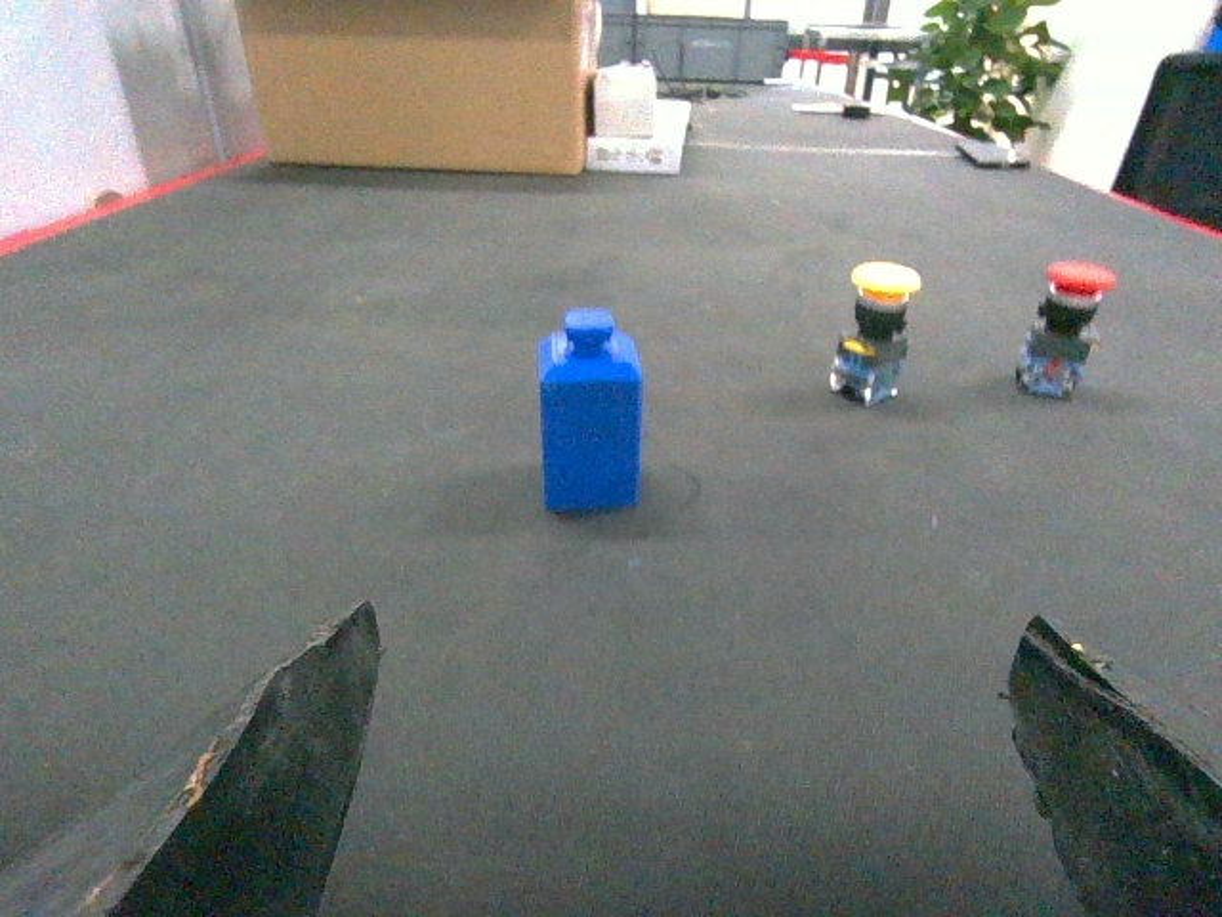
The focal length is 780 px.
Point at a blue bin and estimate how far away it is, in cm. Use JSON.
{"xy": [592, 381], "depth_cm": 34.3}
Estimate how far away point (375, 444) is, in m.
0.43
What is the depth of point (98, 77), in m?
0.91
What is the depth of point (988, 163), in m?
1.29
